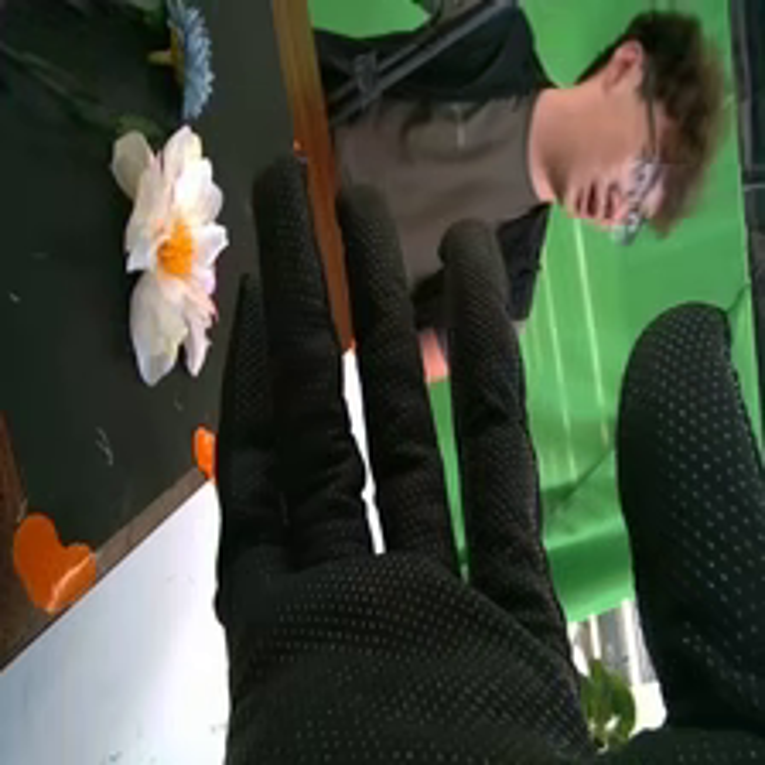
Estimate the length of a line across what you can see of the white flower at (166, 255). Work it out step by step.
True span ≈ 4.4 cm
Edges: (127, 260), (218, 250)
Span in pixels = √((218 − 127)² + (260 − 250)²) = 92 px
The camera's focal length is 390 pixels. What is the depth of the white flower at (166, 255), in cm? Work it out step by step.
Depth = focal length × true span ÷ span in pixels = 390 × 4.4 ÷ 92 = 18.7 cm
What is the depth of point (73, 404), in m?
0.15
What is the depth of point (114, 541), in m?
0.15
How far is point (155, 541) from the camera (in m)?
0.17
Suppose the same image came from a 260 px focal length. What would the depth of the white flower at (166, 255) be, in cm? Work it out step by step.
Depth = focal length × true span ÷ span in pixels = 260 × 4.4 ÷ 92 = 12.4 cm
